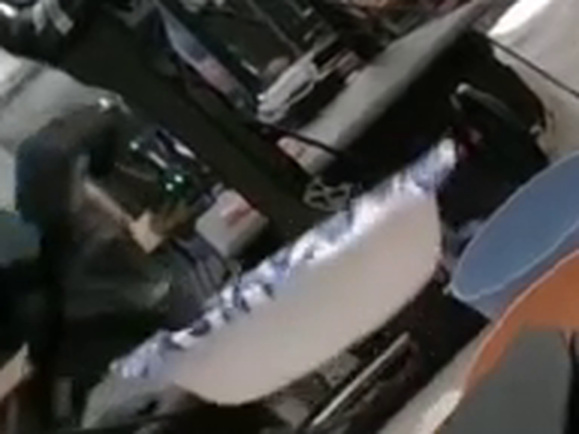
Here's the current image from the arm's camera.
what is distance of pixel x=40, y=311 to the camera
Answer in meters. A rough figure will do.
0.52 m

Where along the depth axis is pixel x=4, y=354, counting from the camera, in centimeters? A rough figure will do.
52 cm

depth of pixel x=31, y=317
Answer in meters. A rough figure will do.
0.52 m

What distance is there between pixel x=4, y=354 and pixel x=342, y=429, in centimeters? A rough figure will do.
39 cm

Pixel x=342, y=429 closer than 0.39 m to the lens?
no

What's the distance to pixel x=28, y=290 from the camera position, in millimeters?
513 mm

